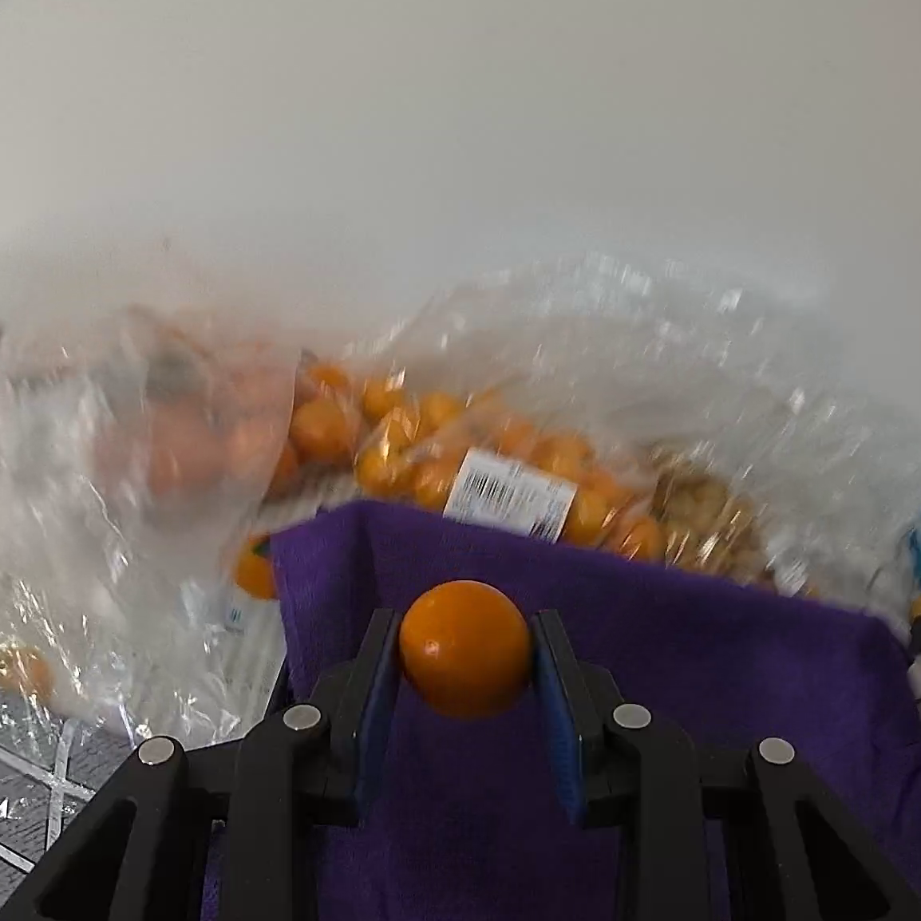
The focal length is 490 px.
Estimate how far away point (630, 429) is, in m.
0.27
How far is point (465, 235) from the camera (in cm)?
25.8
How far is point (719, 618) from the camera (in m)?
0.21
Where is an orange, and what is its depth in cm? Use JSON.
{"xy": [465, 638], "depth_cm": 10.1}
